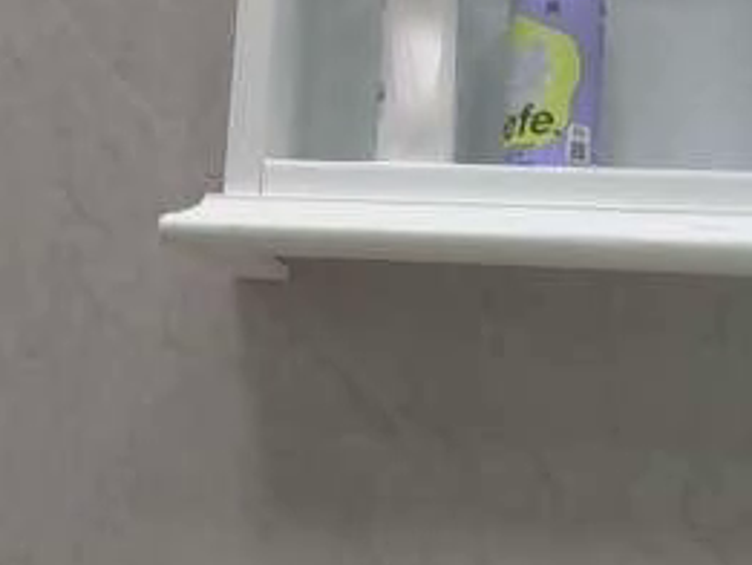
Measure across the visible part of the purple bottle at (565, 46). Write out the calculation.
True span: about 4.1 cm
Endpoints: (510, 43), (602, 48)
Span in the image = sqrt((602 - 510)^2 + (48 - 43)^2) = 92 px
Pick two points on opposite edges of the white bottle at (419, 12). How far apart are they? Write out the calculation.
True span: about 3.3 cm
Endpoints: (385, 12), (457, 14)
Span in the image = sqrt((457 - 385)^2 + (14 - 12)^2) = 72 px
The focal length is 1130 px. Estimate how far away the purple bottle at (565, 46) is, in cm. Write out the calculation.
Depth = focal length * true span / span in the image = 1130 * 4.1 / 92 = 50.4 cm
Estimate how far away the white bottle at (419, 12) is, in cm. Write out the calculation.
Depth = focal length * true span / span in the image = 1130 * 3.3 / 72 = 51.8 cm
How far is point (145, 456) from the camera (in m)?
0.61
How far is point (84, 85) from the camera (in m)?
0.63
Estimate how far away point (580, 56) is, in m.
0.51
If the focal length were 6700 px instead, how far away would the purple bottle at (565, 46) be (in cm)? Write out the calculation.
Depth = focal length * true span / span in the image = 6700 * 4.1 / 92 = 298.6 cm
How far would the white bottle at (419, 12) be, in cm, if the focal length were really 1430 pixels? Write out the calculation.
Depth = focal length * true span / span in the image = 1430 * 3.3 / 72 = 65.5 cm
